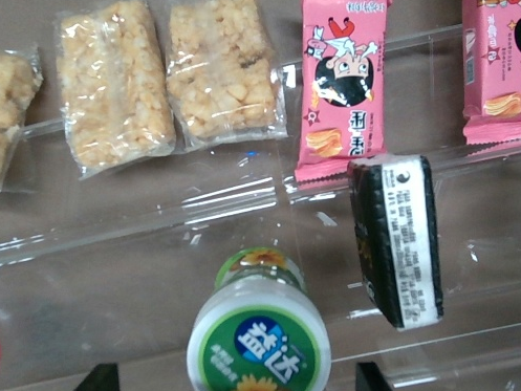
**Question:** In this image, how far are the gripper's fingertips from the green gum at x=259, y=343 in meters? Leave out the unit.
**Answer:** 0.015

